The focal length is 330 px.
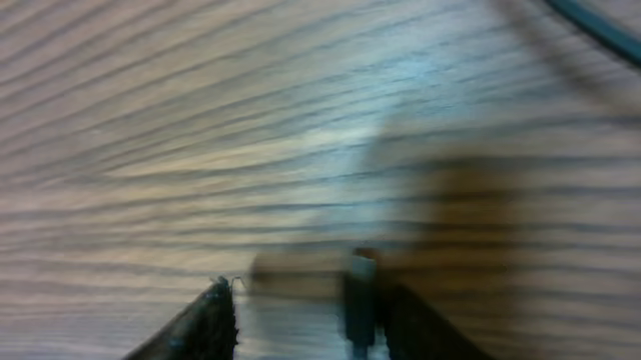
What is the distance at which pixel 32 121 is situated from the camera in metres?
0.131

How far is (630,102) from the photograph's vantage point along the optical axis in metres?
0.083

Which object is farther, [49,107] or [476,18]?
[49,107]

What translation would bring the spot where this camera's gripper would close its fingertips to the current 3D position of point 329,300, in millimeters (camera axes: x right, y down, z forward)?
(4, 5, 12)

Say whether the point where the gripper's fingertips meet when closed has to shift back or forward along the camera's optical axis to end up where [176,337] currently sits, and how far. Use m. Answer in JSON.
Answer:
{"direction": "back", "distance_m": 0.034}

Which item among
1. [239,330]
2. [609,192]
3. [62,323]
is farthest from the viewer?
[62,323]

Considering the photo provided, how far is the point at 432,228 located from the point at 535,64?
0.174 feet

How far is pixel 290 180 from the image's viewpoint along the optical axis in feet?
0.350

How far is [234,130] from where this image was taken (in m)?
0.110

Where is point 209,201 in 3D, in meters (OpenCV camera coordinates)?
(-0.038, 0.008, 0.115)

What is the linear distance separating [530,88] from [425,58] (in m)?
0.029

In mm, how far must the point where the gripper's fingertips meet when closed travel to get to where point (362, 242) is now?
22

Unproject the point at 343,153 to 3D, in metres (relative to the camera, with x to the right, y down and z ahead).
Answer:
(0.008, -0.008, 0.102)

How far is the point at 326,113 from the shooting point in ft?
0.335

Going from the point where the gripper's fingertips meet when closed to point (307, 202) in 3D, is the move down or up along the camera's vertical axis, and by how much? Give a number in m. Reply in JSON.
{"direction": "up", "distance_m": 0.027}

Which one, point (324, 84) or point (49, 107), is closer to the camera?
point (324, 84)

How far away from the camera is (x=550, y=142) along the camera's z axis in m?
0.088

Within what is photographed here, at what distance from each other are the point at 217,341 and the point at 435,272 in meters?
0.064

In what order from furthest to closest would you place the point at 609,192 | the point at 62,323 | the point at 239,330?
the point at 62,323 → the point at 239,330 → the point at 609,192

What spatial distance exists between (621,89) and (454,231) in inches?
2.19

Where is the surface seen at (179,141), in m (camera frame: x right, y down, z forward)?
(-0.049, -0.013, 0.115)

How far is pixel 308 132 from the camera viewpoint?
0.104m

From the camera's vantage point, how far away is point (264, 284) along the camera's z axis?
112 millimetres

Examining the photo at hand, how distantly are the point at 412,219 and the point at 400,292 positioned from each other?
0.074 feet

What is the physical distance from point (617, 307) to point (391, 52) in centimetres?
9.4

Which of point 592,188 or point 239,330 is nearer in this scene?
point 592,188

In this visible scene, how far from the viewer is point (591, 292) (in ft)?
0.291
